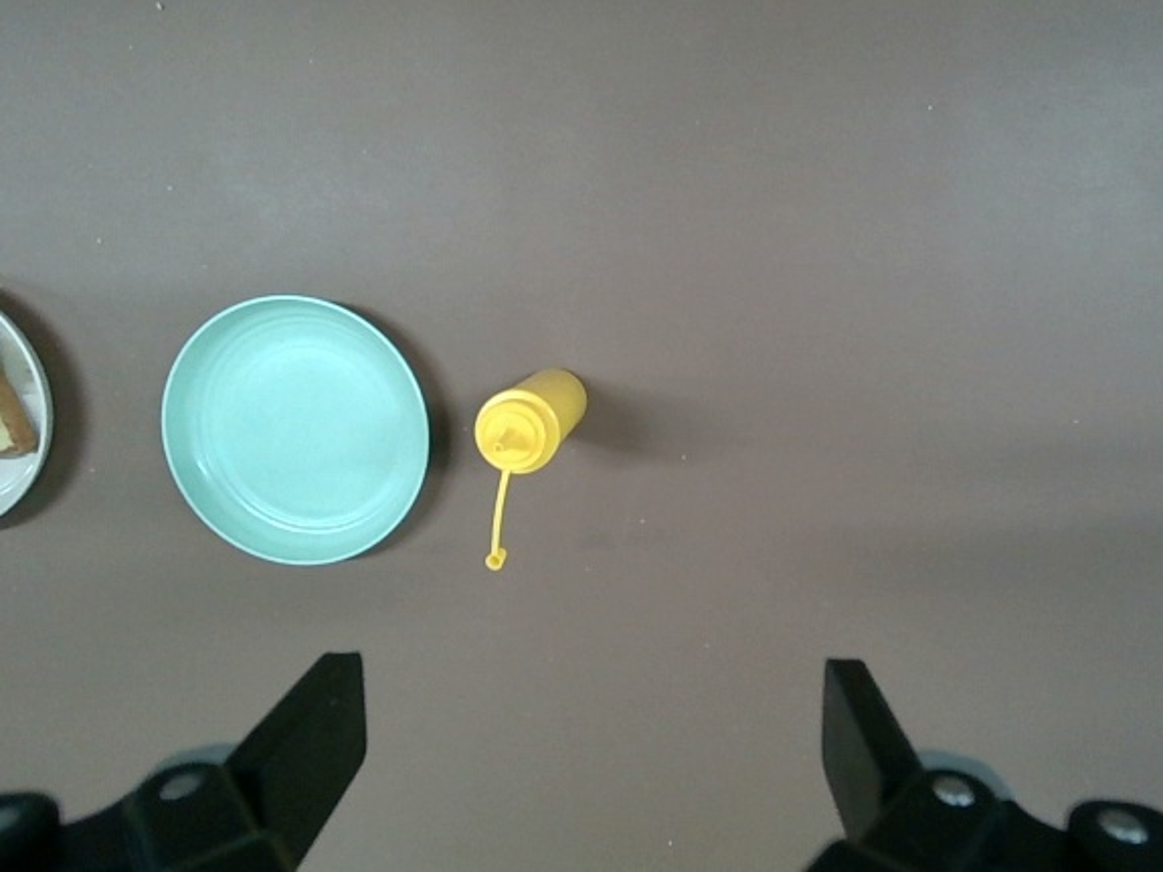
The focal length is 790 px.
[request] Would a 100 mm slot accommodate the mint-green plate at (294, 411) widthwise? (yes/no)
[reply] No
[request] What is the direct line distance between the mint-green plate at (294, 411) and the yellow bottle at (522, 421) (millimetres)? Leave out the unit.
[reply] 248
